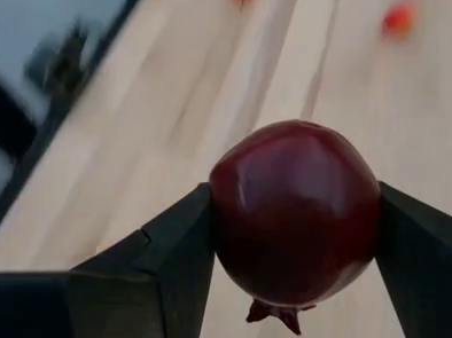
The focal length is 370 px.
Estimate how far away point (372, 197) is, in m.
0.089
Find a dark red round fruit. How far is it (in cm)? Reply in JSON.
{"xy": [297, 211], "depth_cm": 8.1}
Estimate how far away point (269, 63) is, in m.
0.381
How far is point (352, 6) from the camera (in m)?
0.417
